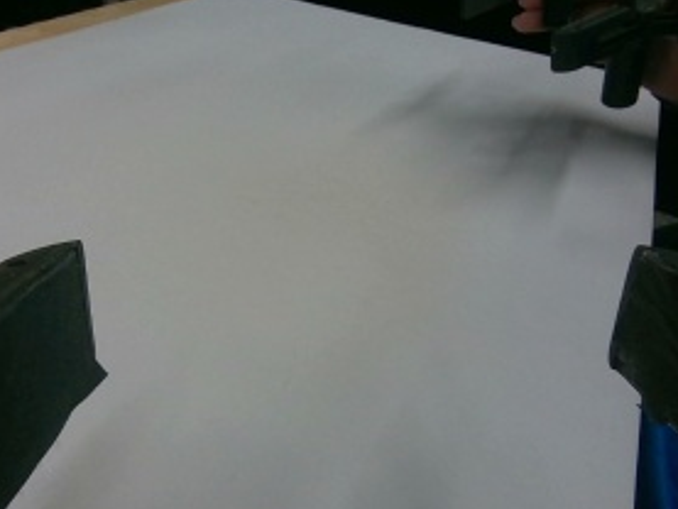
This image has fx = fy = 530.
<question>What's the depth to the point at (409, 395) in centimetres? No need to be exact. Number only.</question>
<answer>21</answer>
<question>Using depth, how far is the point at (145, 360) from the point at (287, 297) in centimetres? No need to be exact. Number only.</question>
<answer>7</answer>
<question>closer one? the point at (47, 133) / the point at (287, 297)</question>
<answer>point at (287, 297)</answer>
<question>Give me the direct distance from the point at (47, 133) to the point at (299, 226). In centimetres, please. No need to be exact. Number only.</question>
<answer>18</answer>
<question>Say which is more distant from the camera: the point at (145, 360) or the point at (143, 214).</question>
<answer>point at (143, 214)</answer>
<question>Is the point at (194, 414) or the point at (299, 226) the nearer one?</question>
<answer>point at (194, 414)</answer>
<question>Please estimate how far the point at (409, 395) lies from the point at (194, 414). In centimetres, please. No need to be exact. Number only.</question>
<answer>8</answer>
